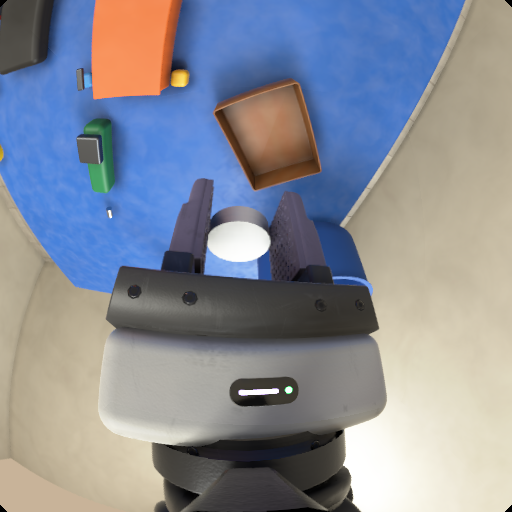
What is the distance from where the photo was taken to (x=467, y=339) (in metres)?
0.560

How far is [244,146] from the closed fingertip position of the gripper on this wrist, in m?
0.312

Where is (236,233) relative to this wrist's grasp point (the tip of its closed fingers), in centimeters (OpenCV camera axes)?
(-0.4, 1.5, -0.3)

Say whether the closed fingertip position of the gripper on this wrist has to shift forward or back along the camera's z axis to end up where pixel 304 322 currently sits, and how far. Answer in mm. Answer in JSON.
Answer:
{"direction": "back", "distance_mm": 63}

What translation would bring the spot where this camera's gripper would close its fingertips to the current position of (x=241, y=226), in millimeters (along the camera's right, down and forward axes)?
(-1, 12, -6)

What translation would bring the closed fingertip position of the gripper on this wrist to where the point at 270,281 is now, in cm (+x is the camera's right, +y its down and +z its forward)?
(1.2, 3.7, -5.6)

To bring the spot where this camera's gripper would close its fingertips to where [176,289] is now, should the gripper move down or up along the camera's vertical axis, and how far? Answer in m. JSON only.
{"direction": "down", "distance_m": 0.039}

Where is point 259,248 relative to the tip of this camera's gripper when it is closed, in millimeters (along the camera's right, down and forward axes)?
(10, 24, 11)

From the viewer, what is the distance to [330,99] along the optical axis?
0.981ft

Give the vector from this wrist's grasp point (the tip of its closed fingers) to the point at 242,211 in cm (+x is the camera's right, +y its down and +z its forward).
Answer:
(0.0, 0.3, -0.4)

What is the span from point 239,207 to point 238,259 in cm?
3.9

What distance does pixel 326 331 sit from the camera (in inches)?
2.56

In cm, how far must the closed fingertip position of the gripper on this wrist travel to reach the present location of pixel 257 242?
2.2

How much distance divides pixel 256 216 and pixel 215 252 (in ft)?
0.123

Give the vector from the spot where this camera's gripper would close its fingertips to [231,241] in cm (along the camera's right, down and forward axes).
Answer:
(-0.8, 2.0, 0.2)

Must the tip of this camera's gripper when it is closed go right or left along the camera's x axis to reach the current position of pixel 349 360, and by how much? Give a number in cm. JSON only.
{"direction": "right", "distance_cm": 3.8}

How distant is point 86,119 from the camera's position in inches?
10.85

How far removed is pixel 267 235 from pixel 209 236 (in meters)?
0.035

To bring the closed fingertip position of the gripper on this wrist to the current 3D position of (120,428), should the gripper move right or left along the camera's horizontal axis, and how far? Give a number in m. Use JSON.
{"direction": "left", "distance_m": 0.027}

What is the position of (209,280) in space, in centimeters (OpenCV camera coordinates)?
(-1.5, 0.8, 6.7)
